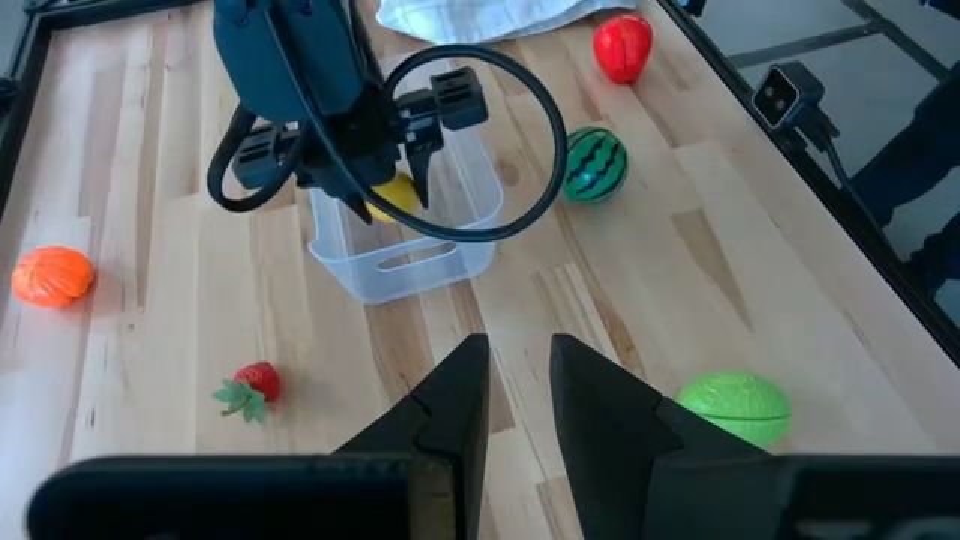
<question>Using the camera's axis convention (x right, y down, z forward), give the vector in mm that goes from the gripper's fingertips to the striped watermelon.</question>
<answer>(81, -99, 289)</answer>
